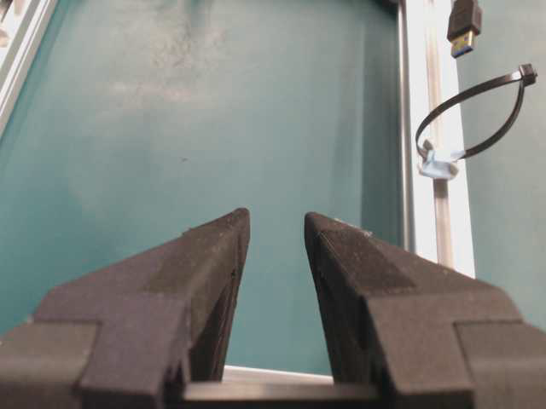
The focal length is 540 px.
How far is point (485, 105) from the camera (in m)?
0.358
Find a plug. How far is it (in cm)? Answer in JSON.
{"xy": [462, 20], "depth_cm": 25.9}
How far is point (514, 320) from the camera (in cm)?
7.2
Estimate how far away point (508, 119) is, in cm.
26.7
